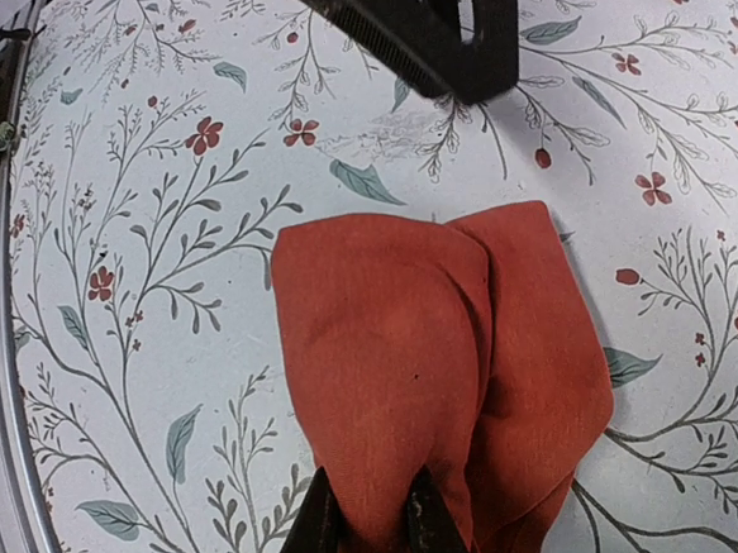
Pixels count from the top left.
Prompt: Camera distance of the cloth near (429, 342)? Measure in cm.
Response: The camera is 10 cm from the cloth near (429, 342).

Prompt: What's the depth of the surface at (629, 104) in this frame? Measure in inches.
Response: 5 in from the camera.

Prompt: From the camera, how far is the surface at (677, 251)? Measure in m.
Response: I'd say 0.12 m.

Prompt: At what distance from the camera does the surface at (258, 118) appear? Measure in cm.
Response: 17 cm from the camera.

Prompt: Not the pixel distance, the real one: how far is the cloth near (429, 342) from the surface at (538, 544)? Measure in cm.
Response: 7 cm

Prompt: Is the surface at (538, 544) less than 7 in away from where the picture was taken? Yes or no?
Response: yes

